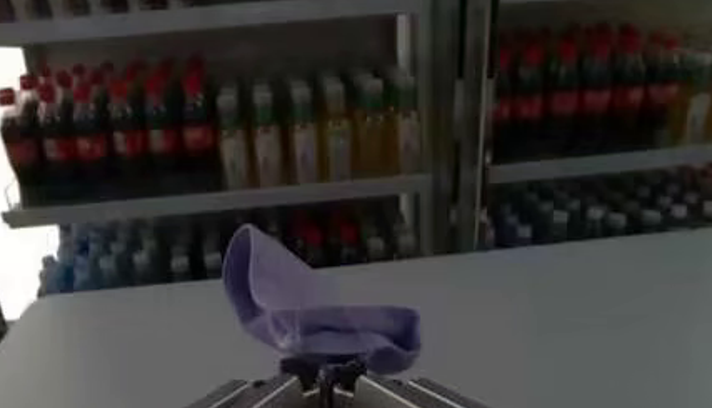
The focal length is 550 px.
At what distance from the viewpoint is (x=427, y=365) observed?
487 mm

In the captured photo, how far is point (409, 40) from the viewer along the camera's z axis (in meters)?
1.42

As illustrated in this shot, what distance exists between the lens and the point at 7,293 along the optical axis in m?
1.66

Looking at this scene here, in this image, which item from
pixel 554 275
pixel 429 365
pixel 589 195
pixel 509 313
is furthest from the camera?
pixel 589 195

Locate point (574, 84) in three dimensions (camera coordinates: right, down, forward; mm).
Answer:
(444, -245, 1209)

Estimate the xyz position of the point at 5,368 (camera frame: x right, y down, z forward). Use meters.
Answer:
(-0.331, 0.156, 0.475)

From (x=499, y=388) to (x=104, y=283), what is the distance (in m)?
0.94

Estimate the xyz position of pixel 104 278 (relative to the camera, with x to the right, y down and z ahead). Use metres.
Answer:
(-0.545, 0.161, 1.125)

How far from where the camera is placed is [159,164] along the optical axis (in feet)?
3.58

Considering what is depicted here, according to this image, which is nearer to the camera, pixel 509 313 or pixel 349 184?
pixel 509 313

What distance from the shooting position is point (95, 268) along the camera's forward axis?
1.14 meters

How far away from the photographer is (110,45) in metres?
1.29

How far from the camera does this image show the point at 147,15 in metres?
0.99

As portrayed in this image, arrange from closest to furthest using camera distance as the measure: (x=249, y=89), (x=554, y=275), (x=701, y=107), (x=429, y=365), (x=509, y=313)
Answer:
1. (x=429, y=365)
2. (x=509, y=313)
3. (x=554, y=275)
4. (x=249, y=89)
5. (x=701, y=107)

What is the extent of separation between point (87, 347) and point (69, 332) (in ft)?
0.13

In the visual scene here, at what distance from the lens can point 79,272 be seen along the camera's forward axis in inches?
44.48

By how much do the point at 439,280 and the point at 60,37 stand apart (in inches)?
33.01

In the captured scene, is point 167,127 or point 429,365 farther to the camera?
point 167,127

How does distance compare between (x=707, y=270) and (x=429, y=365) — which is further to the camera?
(x=707, y=270)

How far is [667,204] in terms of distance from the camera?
1372 mm

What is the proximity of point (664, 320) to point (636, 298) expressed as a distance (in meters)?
0.04

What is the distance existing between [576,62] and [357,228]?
56.6cm

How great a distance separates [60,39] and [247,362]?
81.3 centimetres
